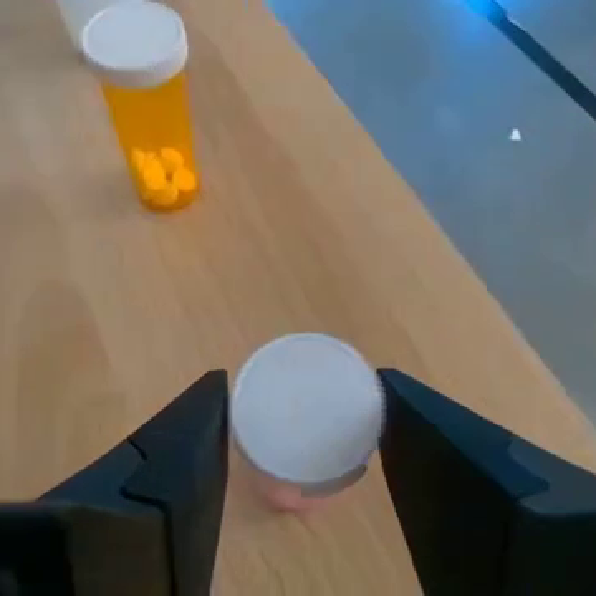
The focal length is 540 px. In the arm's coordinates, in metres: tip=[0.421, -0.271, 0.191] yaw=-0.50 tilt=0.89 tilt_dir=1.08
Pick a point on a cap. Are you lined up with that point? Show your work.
Cap: pixel (136, 48)
Where the gripper would land if it went straight down: (311, 389)
Offset right in the image ≈ -0.041 m
Offset up in the image ≈ 0.081 m
Image right, in the arm's axes = (cos(yaw), sin(yaw)) = (cos(-0.50), sin(-0.50)) = (0.878, -0.479)
Image up, in the arm's axes = (-sin(yaw), cos(yaw)) = (0.479, 0.878)
Move = offset right × image right + offset up × image up = -0.041 × (0.878, -0.479) + 0.081 × (0.479, 0.878) = (0.003, 0.091) m
Goal = tip + move = (0.421, -0.271) + (0.003, 0.091) = (0.424, -0.180) m
Distance to move = √(0.003² + 0.091²) = 0.091 m
Lined up (within 0.02 m)? 0.091 ≥ 0.02, so no
